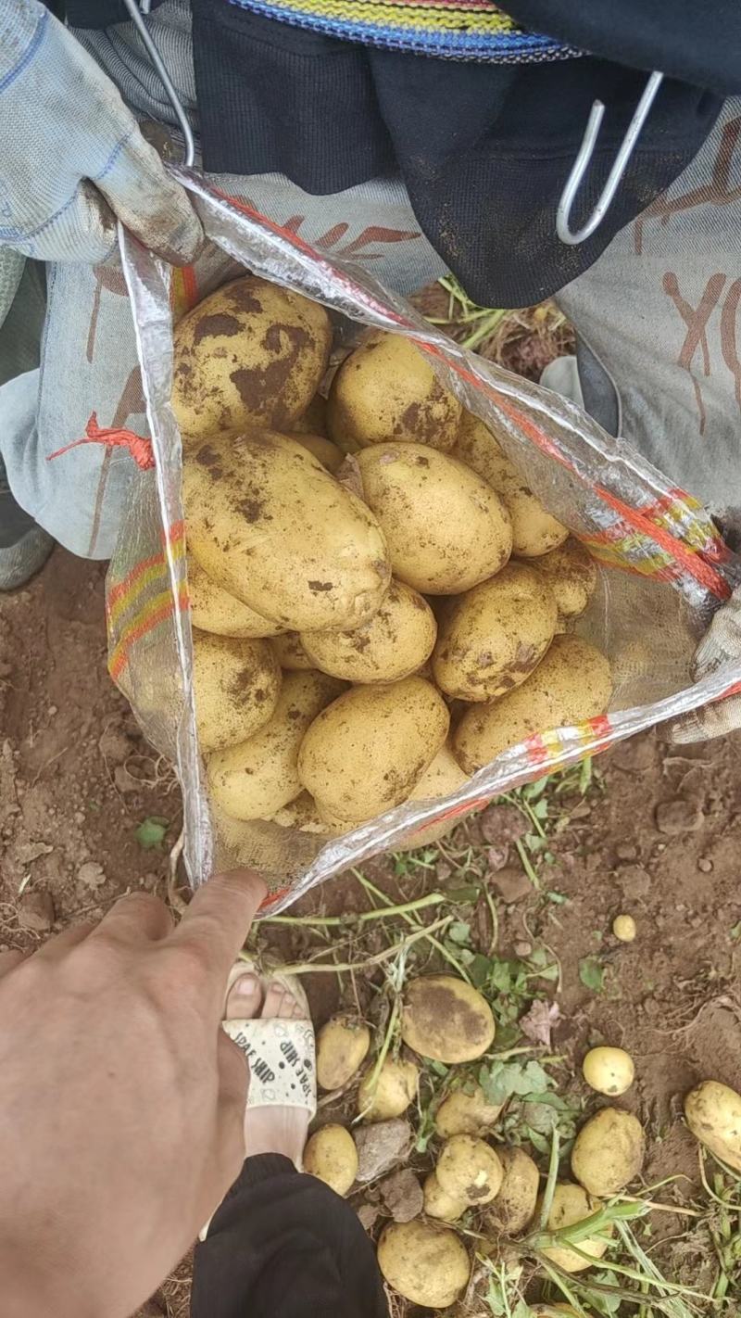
<question>How far does the point at (95, 113) lie from the point of view of this shot in millimetres?</question>
<answer>around 553 mm</answer>
<question>Calculate the distance from the small potato on ground at (424, 1262) to the point at (193, 1127). Measure in millimetres.</question>
<answer>around 566 mm</answer>
<question>Depth to the small potato on ground at (424, 1262), please. Measure in millimetres.</question>
<answer>around 909 mm</answer>
<question>What's the depth of the point at (193, 1127) in this frame in millimetres?</question>
<answer>around 453 mm</answer>
<question>Tell me if the point at (420, 877) is beyond 700 mm from the camera.</question>
<answer>yes</answer>
